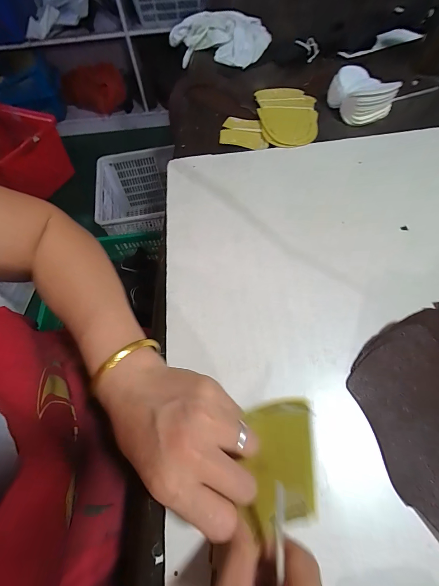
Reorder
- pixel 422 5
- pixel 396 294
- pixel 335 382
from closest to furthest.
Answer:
pixel 335 382 → pixel 396 294 → pixel 422 5

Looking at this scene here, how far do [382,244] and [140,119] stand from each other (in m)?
2.053

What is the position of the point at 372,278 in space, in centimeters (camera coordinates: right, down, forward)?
(18.1, -1.8, 31.4)

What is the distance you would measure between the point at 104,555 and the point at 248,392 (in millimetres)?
218

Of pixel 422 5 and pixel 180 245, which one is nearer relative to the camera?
pixel 180 245

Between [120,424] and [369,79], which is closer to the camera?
[120,424]

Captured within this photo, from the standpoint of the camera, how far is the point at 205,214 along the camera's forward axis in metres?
0.382

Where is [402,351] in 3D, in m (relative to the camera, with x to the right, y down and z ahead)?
(0.170, 0.054, 0.246)

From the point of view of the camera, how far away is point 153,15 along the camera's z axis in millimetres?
1489

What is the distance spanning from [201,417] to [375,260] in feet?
0.919

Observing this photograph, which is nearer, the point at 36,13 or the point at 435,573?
the point at 435,573

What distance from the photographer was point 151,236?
100.5cm

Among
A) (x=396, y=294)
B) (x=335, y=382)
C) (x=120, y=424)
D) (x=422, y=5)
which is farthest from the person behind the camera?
(x=422, y=5)

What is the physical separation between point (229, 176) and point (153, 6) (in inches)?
69.84

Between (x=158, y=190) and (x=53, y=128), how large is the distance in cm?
73.4

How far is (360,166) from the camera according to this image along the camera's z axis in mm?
409

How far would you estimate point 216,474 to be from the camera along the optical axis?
16.5cm

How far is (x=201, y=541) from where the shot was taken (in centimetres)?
20.2

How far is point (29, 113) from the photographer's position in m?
1.483

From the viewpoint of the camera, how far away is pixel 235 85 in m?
0.572

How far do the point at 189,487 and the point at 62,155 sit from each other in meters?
1.981

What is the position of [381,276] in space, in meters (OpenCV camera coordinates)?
(0.191, -0.020, 0.314)

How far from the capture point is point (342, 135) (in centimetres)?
44.8
